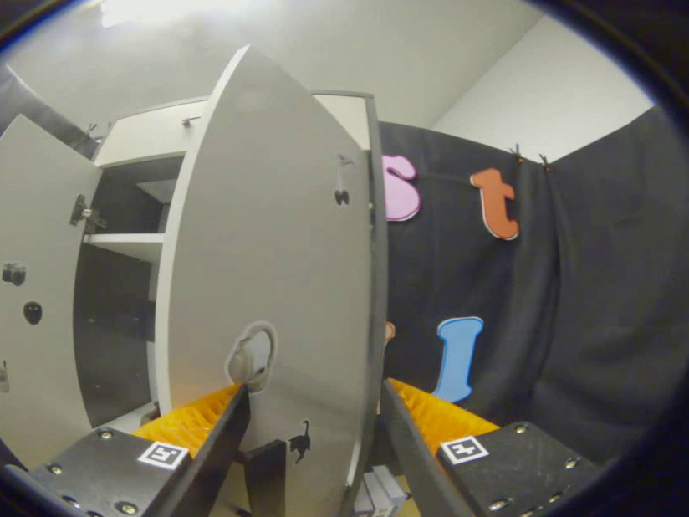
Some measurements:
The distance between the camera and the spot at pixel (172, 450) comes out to 51 mm.
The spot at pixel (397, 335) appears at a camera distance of 619 mm.
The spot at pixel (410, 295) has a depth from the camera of 638 mm.
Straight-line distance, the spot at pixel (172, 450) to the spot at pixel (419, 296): 635 mm.
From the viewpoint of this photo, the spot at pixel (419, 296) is 638 mm away.
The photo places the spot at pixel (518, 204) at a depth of 700 mm.
